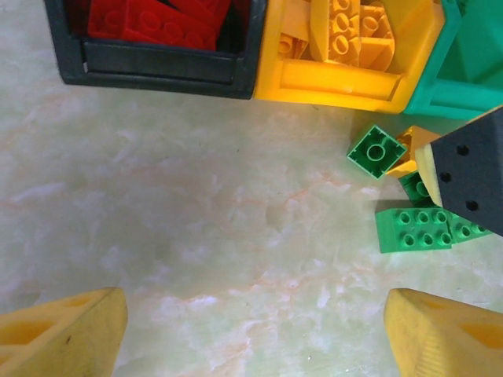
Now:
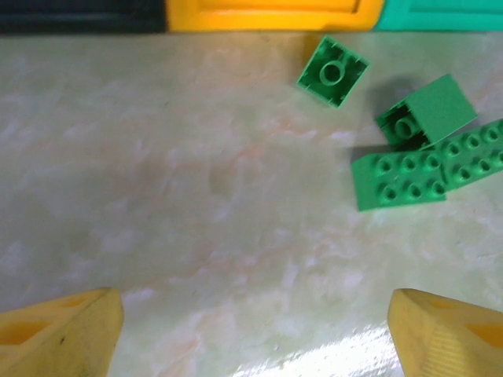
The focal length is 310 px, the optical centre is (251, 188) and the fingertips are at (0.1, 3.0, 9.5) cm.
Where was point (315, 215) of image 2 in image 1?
[346, 252]
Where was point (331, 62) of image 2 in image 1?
[377, 144]
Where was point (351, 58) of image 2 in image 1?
[391, 141]
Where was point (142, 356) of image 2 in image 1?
[203, 352]
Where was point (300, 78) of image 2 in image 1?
[351, 152]
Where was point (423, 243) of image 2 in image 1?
[429, 285]
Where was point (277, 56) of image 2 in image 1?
[323, 123]
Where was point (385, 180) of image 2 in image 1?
[405, 229]
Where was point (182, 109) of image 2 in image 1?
[249, 156]
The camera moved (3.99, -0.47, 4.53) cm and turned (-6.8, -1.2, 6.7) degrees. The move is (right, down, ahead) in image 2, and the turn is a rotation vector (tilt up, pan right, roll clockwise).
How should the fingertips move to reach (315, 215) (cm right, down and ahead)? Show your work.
In image 1: (346, 252)
Lens distortion: small
Corrected for the turn = (346, 252) rotated by (6.8, 1.2, -6.7) degrees = (356, 203)
Shift in x = 356 - 315 = 41 px
Pixels from centre = 356 - 251 = 105 px
Depth = (focal length · move right - pixels from centre · move ahead) / shift = (310 · 3.99 - 105 · 4.53) / 41 = (1236.9 - 475.65) / 41 = 761.25 / 41 = 18.6 cm
Right of the camera = (x - centre x) · depth / focal length = (315 - 251) · 18.6 / 310 = 3.8 cm
Down from the camera = (y - centre y) · depth / focal length = (215 - 188) · 18.6 / 310 = 1.6 cm
Offset = (right, down, depth) - fingertips = (3.8, 1.6, 18.6) - (0.1, 3.0, 9.5) = (3.7, -1.4, 9.1) cm
Would the fingertips close on that exact spot? no
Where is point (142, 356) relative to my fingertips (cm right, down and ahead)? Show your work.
In image 1: (203, 352)
Lens distortion: small
Corrected for the turn = (203, 352) rotated by (6.8, 1.2, -6.7) degrees = (228, 311)
Shift in x = 228 - 142 = 86 px
Pixels from centre = 228 - 251 = -23 px
Depth = (focal length · move right - pixels from centre · move ahead) / shift = (310 · 3.99 - (-23) · 4.53) / 86 = (1236.9 - (-104.19)) / 86 = 1341.09 / 86 = 15.6 cm
Right of the camera = (x - centre x) · depth / focal length = (142 - 251) · 15.6 / 310 = -5.5 cm
Down from the camera = (y - centre y) · depth / focal length = (356 - 188) · 15.6 / 310 = 8.5 cm
Offset = (right, down, depth) - fingertips = (-5.5, 8.5, 15.6) - (0.1, 3.0, 9.5) = (-5.6, 5.5, 6.1) cm
Would the fingertips close on that exact spot? no
